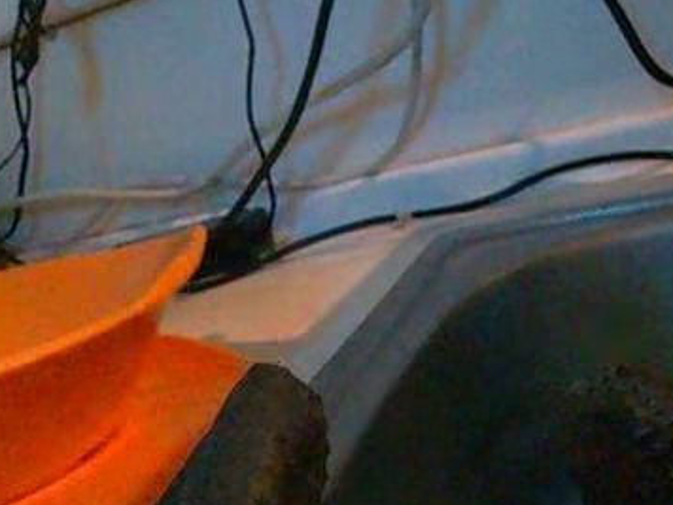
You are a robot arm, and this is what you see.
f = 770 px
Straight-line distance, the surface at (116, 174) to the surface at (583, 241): 38.4 centimetres.
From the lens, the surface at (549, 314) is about 39.1 centimetres away.
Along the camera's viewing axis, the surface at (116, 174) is 62.4 centimetres out.
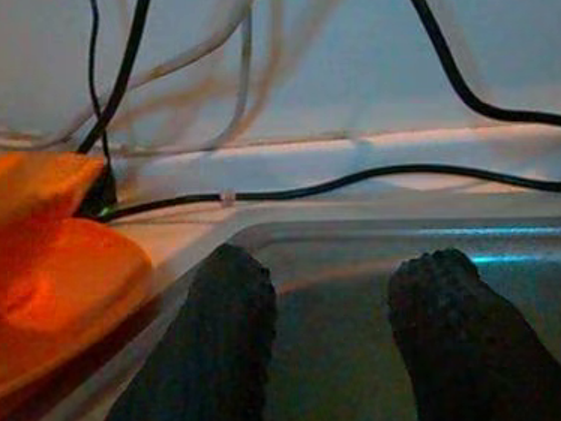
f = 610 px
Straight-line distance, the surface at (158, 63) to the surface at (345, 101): 13.9 centimetres.
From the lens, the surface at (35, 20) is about 46.1 centimetres away.
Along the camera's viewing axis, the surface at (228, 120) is 43.6 centimetres out.
